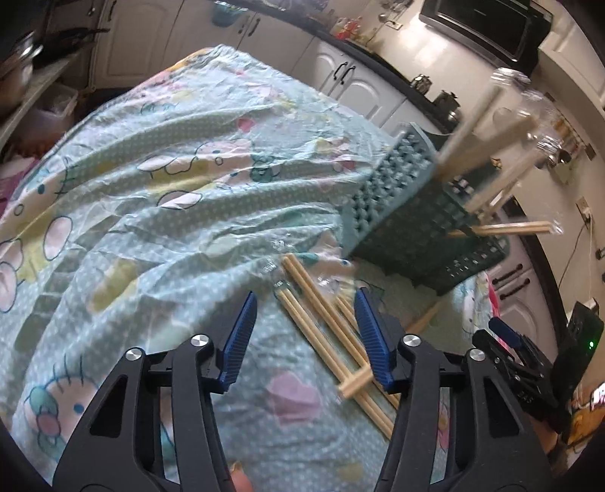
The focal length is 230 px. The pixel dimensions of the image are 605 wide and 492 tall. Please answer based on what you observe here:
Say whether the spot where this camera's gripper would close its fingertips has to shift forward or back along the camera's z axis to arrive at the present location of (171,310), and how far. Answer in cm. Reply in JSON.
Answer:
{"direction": "back", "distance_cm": 2.5}

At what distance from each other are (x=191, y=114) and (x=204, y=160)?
70 mm

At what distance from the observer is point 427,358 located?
6.3cm

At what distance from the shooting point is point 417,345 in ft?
0.231

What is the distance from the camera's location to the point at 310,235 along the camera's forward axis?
0.196m

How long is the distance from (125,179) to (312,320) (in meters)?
0.173

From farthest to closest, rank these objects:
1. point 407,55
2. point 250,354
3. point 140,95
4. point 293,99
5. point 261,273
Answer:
point 407,55, point 293,99, point 140,95, point 261,273, point 250,354

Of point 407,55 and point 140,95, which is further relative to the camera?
point 407,55

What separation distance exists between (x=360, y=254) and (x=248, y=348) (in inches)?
5.15

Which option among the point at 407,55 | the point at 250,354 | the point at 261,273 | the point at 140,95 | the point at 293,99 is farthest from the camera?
the point at 407,55

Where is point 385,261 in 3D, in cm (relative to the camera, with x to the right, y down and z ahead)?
(8.2, 2.0, 22.0)

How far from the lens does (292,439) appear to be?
0.100m

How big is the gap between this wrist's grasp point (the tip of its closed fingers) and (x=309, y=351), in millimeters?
39

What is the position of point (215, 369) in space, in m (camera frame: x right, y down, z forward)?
(-0.029, 0.043, 0.065)

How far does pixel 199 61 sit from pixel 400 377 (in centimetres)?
49.7

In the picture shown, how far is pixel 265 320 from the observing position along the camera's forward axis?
139 mm

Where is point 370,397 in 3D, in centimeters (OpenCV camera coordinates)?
(5.0, 11.5, 13.9)

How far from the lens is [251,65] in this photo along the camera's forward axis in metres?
0.384

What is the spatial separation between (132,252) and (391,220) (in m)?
0.185

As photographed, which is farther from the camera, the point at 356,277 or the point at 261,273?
the point at 356,277

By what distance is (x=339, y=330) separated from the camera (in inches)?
6.14

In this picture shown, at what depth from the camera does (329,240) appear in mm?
207

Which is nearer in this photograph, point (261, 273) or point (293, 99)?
point (261, 273)

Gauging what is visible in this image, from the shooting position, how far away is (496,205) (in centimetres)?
21.2

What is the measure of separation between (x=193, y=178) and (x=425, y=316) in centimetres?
25.9

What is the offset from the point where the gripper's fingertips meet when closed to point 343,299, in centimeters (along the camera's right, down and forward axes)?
(3.2, 1.1, 4.6)

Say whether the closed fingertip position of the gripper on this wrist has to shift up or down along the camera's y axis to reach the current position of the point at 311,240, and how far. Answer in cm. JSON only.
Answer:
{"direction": "up", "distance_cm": 3.6}
